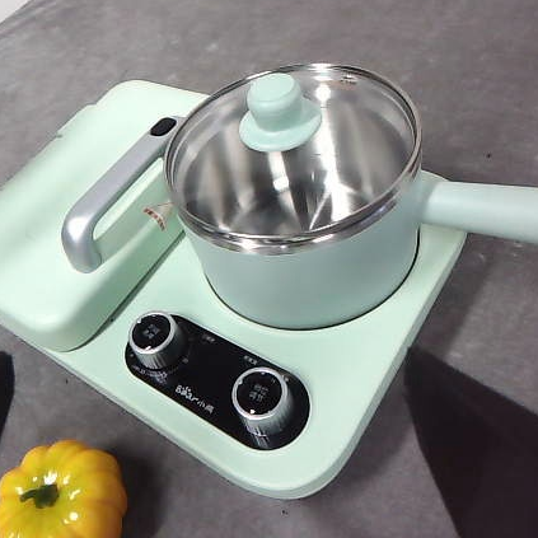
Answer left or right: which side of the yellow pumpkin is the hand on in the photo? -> right
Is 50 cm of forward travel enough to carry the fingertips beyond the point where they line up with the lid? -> yep
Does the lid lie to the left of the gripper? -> nope
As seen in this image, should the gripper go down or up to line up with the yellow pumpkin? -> down
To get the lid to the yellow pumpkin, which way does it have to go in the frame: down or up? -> down
